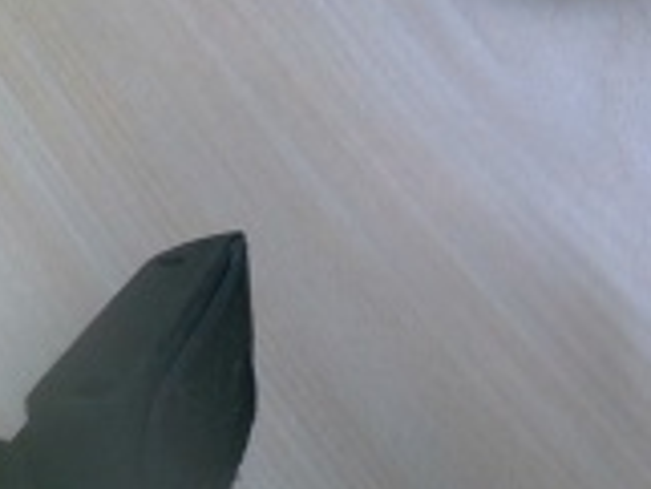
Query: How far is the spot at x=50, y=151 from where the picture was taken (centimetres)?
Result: About 18.8 cm
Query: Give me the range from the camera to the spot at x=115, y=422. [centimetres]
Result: About 7.0 cm
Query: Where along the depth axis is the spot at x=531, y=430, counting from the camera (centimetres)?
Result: About 16.7 cm
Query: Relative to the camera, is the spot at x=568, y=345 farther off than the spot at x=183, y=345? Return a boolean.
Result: True
